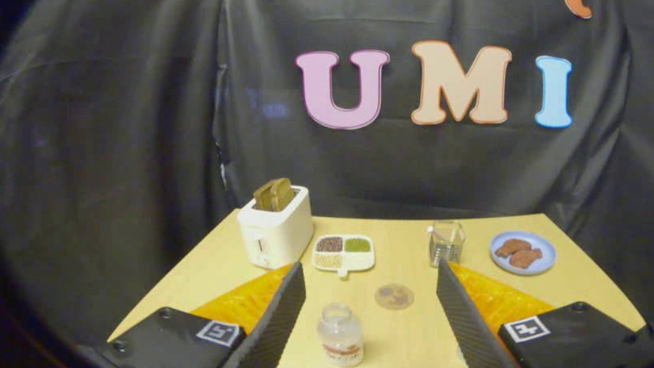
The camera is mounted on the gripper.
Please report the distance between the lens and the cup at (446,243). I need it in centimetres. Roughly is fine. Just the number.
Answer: 57
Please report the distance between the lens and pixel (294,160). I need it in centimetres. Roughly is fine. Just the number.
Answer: 90
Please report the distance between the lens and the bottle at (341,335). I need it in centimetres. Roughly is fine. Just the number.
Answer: 30
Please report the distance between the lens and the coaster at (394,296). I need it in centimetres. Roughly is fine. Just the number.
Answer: 51
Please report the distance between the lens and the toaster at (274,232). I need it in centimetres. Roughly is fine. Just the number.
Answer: 55
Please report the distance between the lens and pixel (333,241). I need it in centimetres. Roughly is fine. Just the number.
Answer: 68
